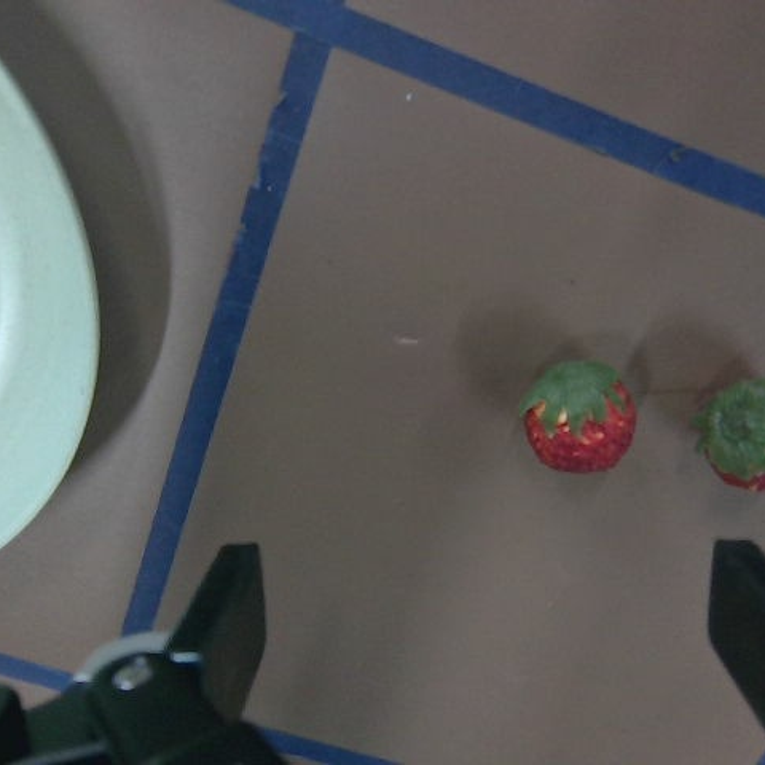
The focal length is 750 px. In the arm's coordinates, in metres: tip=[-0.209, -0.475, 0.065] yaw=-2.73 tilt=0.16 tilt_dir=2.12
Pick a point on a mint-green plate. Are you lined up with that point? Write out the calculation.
Mint-green plate: pixel (0, 282)
Where the gripper would land: (467, 421)
Error right in the image ≈ -0.126 m
Error up in the image ≈ 0.049 m
Image right, in the arm's axes = (cos(yaw), sin(yaw)) = (cos(-2.73), sin(-2.73)) = (-0.916, -0.400)
Image up, in the arm's axes = (-sin(yaw), cos(yaw)) = (0.400, -0.916)
Move = error right × image right + error up × image up = -0.126 × (-0.916, -0.400) + 0.049 × (0.400, -0.916) = (0.135, 0.006) m
New position = tip + move = (-0.209, -0.475) + (0.135, 0.006) = (-0.074, -0.469) m
Distance to move = √(0.135² + 0.006²) = 0.135 m
Lined up (within 0.02 m)? 0.135 ≥ 0.02, so no
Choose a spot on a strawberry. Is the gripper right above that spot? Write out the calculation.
Strawberry: pixel (579, 410)
Where the gripper would land: (467, 421)
Error right in the image ≈ 0.028 m
Error up in the image ≈ 0.013 m
Image right, in the arm's axes = (cos(yaw), sin(yaw)) = (cos(-2.73), sin(-2.73)) = (-0.916, -0.400)
Image up, in the arm's axes = (-sin(yaw), cos(yaw)) = (0.400, -0.916)
Move = error right × image right + error up × image up = 0.028 × (-0.916, -0.400) + 0.013 × (0.400, -0.916) = (-0.020, -0.023) m
New position = tip + move = (-0.209, -0.475) + (-0.020, -0.023) = (-0.229, -0.498) m
Distance to move = √((-0.020)² + (-0.023)²) = 0.030 m
Lined up (within 0.02 m)? 0.030 ≥ 0.02, so no
